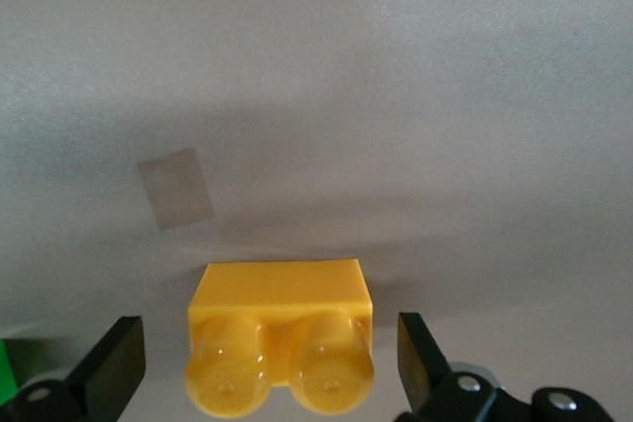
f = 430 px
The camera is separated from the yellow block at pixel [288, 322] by 145 mm.
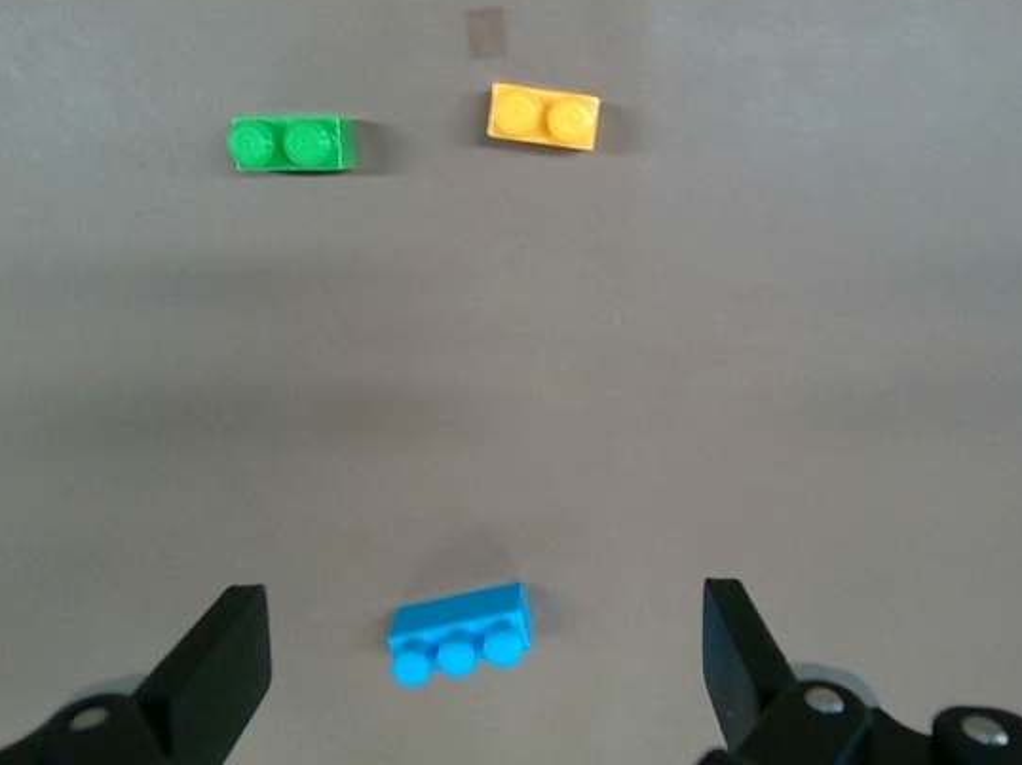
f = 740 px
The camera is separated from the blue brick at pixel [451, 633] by 504 mm.
